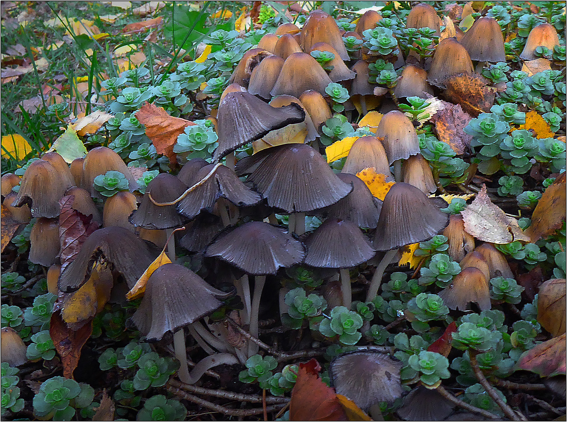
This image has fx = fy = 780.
How much is the width of the mushroom with split cap located at (256, 260)?
Answer:
approx. 54 millimetres
the depth at the yellow leaf located at (146, 276)?
Answer:
approx. 446 millimetres
Need to know how long the bell-shaped mushroom cap located at (294, 177) is before moving on.
Answer:
approx. 65 millimetres
For this image, determine the depth of the fallen leaf located at (490, 221).
Answer:
approx. 522 millimetres
